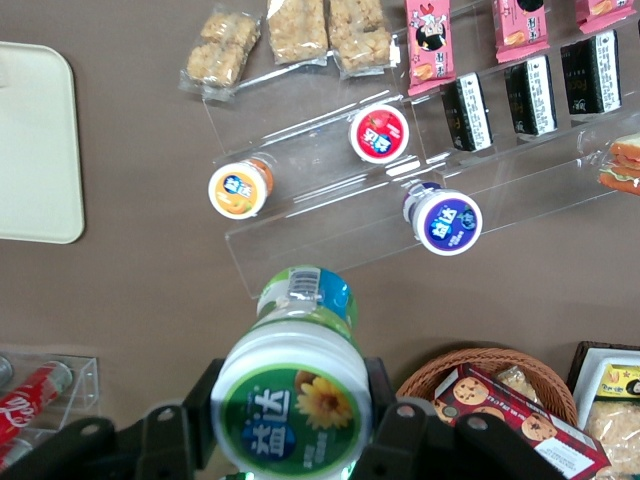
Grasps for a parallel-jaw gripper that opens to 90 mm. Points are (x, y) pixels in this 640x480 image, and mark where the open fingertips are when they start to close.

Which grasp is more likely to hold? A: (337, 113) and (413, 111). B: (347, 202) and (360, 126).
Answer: A

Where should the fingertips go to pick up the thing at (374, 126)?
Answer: [[375, 95], [376, 170]]

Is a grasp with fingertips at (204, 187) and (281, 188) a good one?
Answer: Yes

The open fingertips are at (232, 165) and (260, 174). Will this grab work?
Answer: No

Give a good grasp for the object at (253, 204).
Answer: [[223, 156], [263, 220]]

